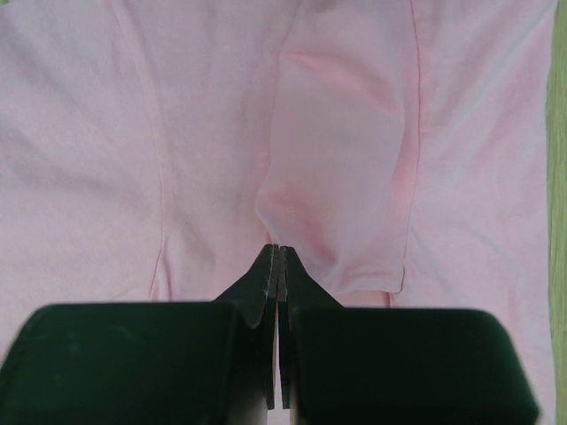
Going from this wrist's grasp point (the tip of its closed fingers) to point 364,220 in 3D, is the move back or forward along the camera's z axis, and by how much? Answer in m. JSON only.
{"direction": "forward", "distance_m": 0.060}

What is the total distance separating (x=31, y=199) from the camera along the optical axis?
0.20 meters

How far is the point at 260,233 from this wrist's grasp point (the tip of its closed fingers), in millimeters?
75

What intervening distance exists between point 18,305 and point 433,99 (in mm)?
290

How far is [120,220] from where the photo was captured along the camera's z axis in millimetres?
206

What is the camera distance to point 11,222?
0.20 meters

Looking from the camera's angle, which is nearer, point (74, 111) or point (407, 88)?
point (74, 111)

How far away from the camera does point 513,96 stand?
0.24 metres

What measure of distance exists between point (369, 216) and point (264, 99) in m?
0.10

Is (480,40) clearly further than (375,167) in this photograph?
Yes

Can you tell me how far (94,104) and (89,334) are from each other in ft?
0.66

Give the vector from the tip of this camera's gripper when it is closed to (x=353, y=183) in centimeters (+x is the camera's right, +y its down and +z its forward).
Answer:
(4.3, -3.4, 5.2)

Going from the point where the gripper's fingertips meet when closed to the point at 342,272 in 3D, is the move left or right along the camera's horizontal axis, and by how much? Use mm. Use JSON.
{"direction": "right", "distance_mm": 37}

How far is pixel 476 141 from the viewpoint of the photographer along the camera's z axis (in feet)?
0.79

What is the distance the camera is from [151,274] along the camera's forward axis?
0.21 meters

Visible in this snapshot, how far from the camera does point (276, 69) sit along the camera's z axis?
0.21 metres

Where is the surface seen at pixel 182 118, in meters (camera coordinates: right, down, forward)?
(-0.061, -0.056, 0.205)

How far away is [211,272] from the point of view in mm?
219

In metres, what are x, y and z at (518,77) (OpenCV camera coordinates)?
(0.166, -0.096, 0.243)

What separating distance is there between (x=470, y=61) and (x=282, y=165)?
0.16m

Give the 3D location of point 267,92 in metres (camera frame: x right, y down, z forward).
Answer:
(-0.010, -0.074, 0.213)

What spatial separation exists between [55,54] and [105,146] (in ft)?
0.18

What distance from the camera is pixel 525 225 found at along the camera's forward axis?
0.26m

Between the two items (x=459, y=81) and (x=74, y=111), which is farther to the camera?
(x=459, y=81)

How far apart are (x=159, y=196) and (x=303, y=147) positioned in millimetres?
91
